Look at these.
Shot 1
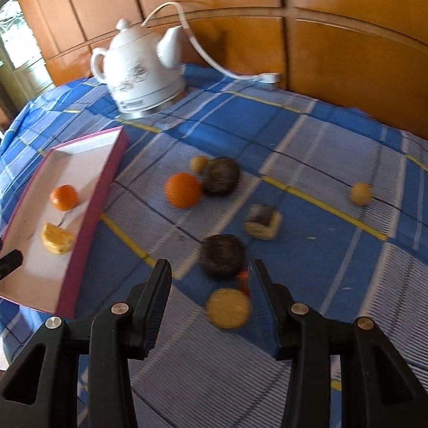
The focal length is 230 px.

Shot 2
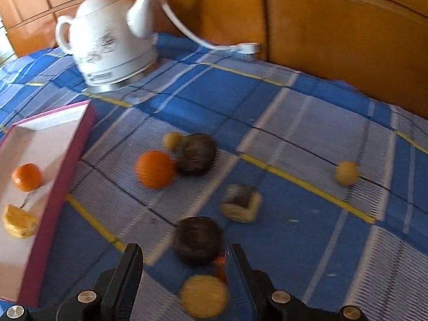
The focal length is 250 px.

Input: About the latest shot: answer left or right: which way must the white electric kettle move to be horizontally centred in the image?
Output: right
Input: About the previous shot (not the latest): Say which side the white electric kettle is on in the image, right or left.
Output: left
